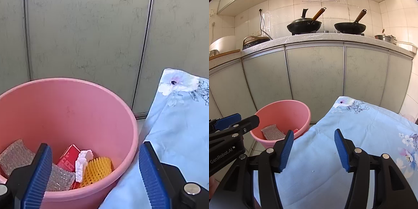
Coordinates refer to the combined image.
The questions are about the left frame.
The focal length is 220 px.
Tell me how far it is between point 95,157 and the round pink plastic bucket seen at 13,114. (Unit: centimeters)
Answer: Around 18.0 centimeters
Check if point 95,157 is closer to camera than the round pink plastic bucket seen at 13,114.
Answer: No
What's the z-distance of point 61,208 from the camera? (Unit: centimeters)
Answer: Around 24.4 centimeters
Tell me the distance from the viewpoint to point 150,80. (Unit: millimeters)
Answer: Around 869 millimeters
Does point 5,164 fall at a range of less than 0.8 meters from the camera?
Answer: Yes
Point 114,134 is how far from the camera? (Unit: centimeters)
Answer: Around 36.4 centimeters
